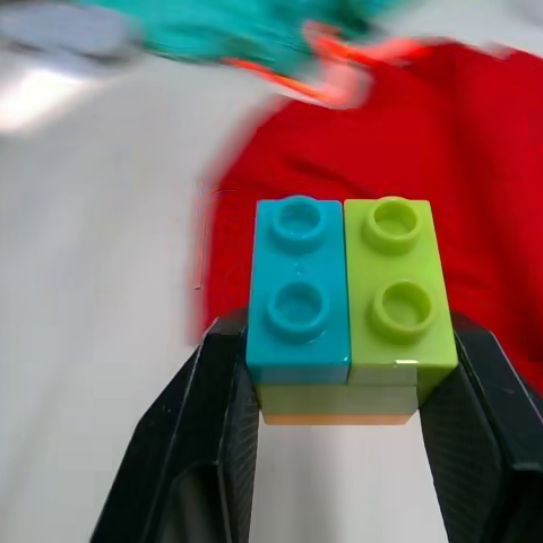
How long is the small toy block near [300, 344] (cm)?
I'd put the small toy block near [300, 344] at 3.3 centimeters.

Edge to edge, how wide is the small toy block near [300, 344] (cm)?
Around 1.6 centimeters across.

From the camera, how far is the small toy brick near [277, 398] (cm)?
8.2 centimeters.

